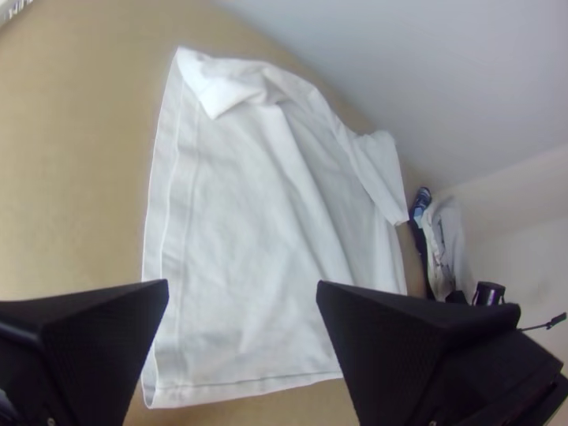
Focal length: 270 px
Q: Estimate how far from the lens the spot at pixel <382, 248> is. A rough figure will do.
A: 19 inches.
Q: Estimate how far from the lens the shirt at <252, 229> is. A rough figure will do.
A: 12 inches.
Q: Estimate how far from the lens the spot at pixel <242, 66> is. A rough figure will do.
A: 12 inches.
